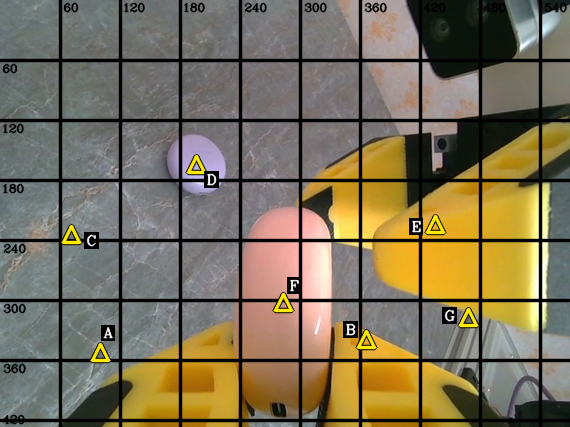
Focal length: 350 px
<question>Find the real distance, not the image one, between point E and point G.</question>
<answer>Roughly 61.2 cm.</answer>
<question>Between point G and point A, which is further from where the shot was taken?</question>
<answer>Point G is deeper.</answer>
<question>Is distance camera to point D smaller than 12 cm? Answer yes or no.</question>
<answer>No</answer>
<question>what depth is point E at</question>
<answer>It's 8.3 cm away.</answer>
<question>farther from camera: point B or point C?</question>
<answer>Point C, I'd say.</answer>
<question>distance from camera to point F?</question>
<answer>Approximately 6.5 cm.</answer>
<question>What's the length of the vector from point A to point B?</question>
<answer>My estimate is 19.3 cm.</answer>
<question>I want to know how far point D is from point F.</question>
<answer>Estimated: 22.7 cm.</answer>
